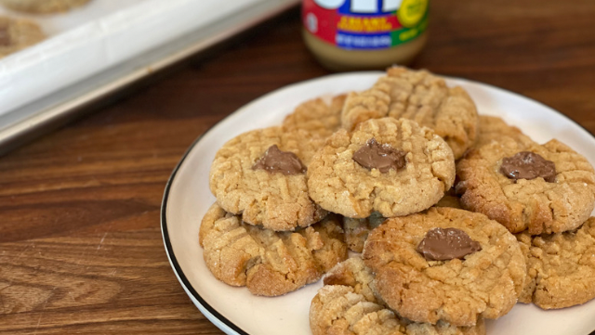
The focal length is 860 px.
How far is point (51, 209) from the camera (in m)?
0.46
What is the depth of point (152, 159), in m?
0.49
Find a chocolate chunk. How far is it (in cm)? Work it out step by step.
Position in the image: (446, 244)
Endpoints: (417, 246), (479, 243)
Apparent size = √((479 - 417)² + (246 - 243)²) = 62 px
Real size ≈ 2.6 cm
Distance = focal length × real size / apparent size = 860 × 2.6 / 62 = 36.1 cm
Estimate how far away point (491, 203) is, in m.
0.39
